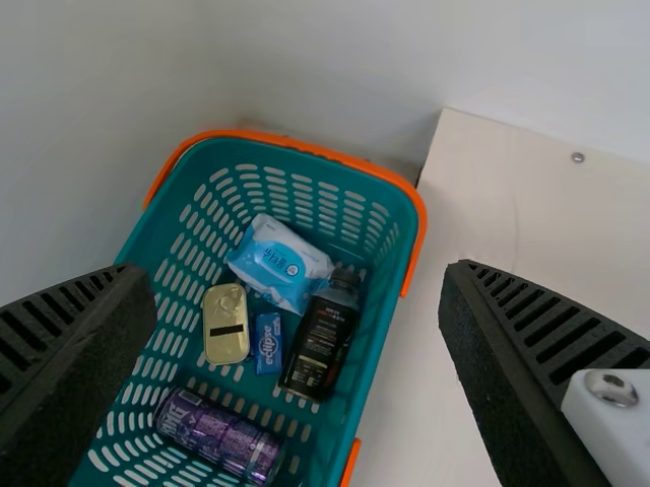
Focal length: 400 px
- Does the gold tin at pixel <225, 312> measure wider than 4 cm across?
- Yes.
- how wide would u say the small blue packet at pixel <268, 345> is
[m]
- 0.033 m.
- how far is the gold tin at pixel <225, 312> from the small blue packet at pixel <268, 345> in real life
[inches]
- 2.7 in.
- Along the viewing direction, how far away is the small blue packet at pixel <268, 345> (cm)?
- 51.2 cm.
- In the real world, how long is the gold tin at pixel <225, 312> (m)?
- 0.102 m.
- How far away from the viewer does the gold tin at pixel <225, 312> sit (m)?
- 0.506 m.
